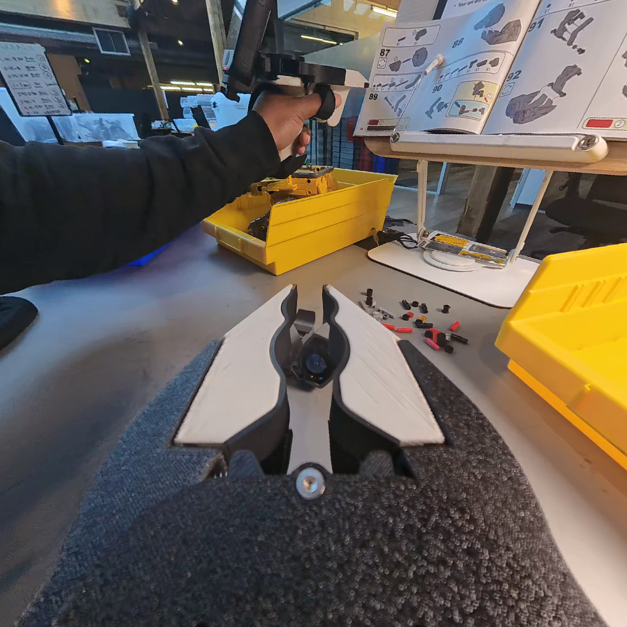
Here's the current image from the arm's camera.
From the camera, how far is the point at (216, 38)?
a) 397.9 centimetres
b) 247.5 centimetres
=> a
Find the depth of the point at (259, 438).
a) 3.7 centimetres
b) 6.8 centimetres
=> b
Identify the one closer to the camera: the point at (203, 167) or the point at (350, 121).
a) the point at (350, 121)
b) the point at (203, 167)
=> b
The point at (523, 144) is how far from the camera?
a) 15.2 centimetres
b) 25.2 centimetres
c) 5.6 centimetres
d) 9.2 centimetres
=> b
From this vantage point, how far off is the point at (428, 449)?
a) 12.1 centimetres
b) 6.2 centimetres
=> b
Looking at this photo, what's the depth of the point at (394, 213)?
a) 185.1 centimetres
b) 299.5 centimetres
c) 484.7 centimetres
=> b
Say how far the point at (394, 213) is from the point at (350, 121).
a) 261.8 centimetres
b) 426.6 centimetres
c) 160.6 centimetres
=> a
